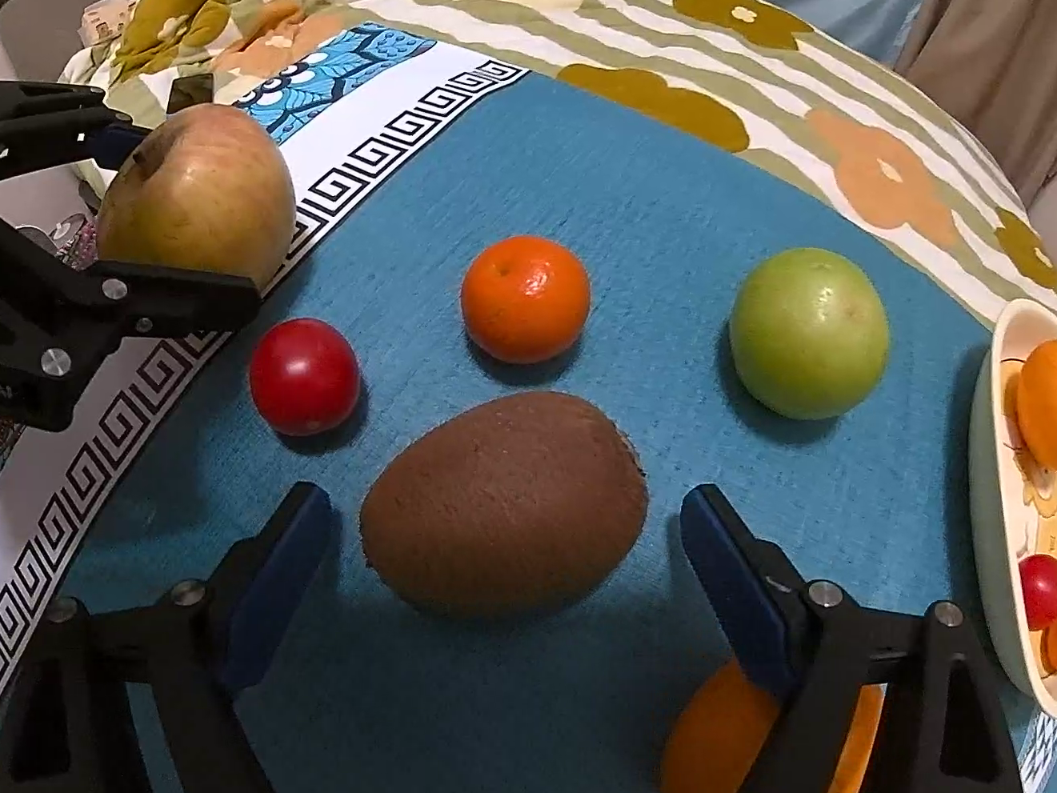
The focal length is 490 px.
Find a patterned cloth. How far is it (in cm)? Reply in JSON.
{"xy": [374, 150], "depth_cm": 19.5}
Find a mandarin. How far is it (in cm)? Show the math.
Position in the image: (525, 299)
Endpoints: (459, 300), (590, 300)
Apparent size = 590 − 459 = 131 px
Physical size ≈ 3.6 cm
Distance = focal length × physical size ÷ apparent size = 490 × 3.6 ÷ 131 = 13.5 cm
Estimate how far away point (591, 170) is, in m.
0.19
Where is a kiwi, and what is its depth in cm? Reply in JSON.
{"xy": [506, 505], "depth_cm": 9.4}
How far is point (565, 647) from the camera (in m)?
0.11
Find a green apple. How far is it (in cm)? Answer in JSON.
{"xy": [809, 334], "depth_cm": 11.0}
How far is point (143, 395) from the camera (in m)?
0.14
